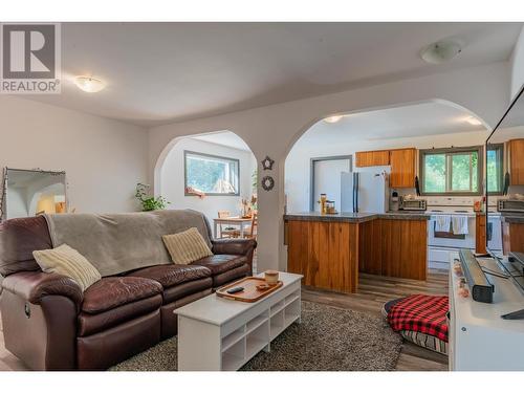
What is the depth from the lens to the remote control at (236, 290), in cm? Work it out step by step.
Edge pixels: (226, 292), (244, 288)
Real size across the view ≈ 13.4 cm
Size in the image = sqrt((244 - 226)^2 + (292 - 288)^2) = 18 px
Focal length ≈ 290 px
Distance = focal length * real size / size in the image = 290 * 13.4 / 18 = 215.9 cm
